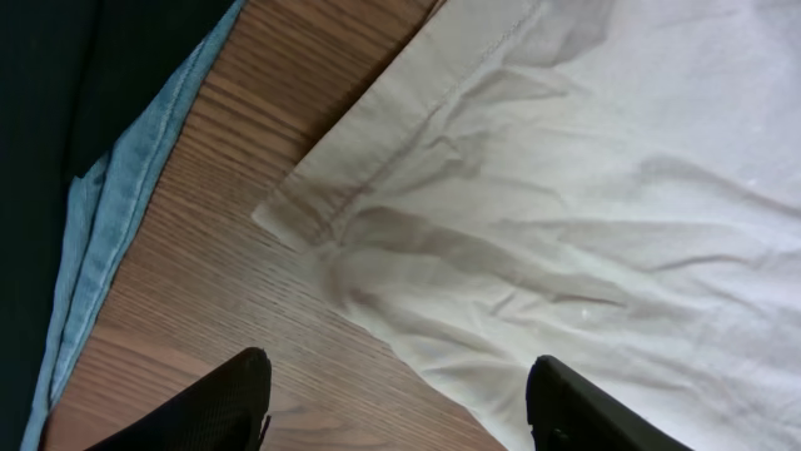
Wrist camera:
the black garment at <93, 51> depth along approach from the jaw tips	11.3 centimeters
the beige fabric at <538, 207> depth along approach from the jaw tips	11.4 centimeters
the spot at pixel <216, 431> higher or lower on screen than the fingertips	lower
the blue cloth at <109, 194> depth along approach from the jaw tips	11.7 centimeters
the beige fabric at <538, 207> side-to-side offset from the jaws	right by 6.8 centimeters
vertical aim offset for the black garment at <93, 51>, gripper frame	up by 6.4 centimeters
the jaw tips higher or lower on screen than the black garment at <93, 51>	lower
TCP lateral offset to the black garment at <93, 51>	left by 12.9 centimeters
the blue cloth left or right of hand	left
